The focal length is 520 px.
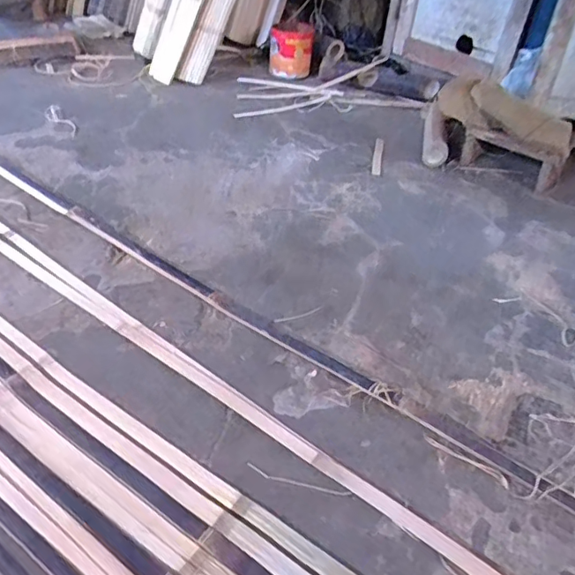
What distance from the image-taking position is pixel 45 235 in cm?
108.3

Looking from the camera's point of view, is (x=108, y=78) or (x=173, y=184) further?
(x=108, y=78)

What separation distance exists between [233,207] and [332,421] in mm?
642

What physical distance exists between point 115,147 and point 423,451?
1082mm

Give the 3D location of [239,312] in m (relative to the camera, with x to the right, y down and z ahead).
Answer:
(-0.086, 0.045, 0.943)

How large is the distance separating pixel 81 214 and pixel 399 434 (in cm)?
80.5

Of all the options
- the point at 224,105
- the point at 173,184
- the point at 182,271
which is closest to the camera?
the point at 182,271

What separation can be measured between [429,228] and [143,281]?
0.651 m

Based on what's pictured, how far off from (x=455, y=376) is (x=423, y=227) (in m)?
0.447

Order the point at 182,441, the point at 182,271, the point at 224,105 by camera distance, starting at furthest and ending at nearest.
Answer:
the point at 224,105 > the point at 182,271 > the point at 182,441

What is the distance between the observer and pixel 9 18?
6.695 ft

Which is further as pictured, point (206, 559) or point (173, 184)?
point (173, 184)

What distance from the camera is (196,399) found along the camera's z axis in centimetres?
79.2

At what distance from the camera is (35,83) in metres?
1.654

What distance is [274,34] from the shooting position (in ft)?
5.832

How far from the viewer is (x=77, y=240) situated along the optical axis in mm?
1079

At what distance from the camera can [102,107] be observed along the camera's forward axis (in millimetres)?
1556

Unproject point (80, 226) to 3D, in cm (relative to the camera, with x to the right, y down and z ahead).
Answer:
(-43.8, -13.0, 111.1)

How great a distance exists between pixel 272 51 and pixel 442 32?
1.865ft

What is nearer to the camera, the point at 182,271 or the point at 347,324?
the point at 347,324

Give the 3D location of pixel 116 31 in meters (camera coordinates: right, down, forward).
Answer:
(-0.668, -1.003, 2.053)

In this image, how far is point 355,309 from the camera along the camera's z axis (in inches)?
37.98

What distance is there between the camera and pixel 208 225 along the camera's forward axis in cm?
117.3
